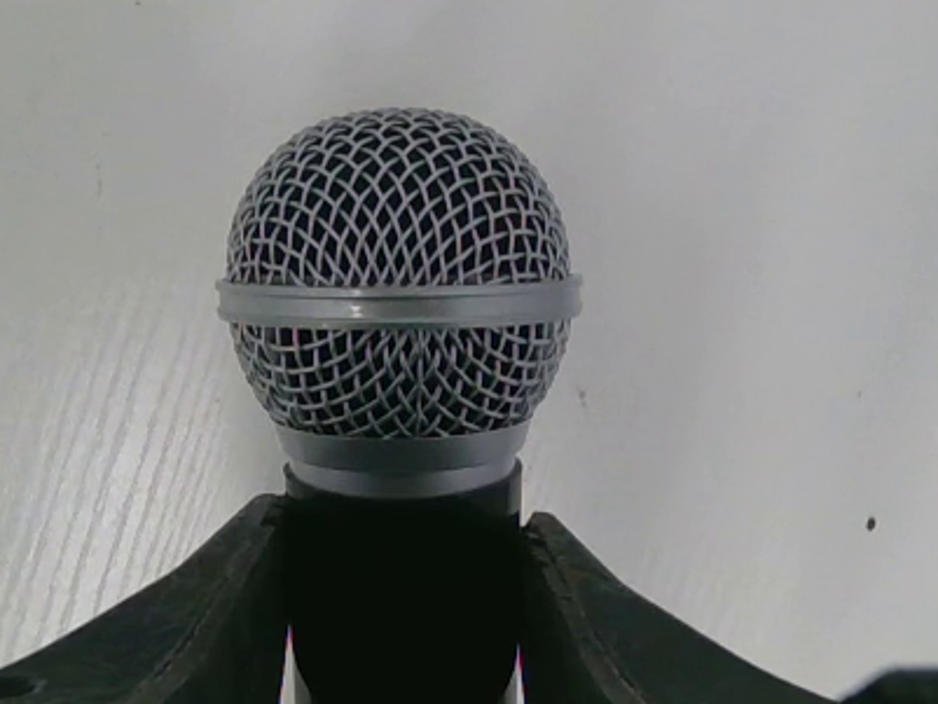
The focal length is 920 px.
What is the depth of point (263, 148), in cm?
22.1
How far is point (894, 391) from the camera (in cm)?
25.5
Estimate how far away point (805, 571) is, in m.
0.257
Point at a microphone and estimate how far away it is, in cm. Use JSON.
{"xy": [403, 293], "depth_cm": 11.0}
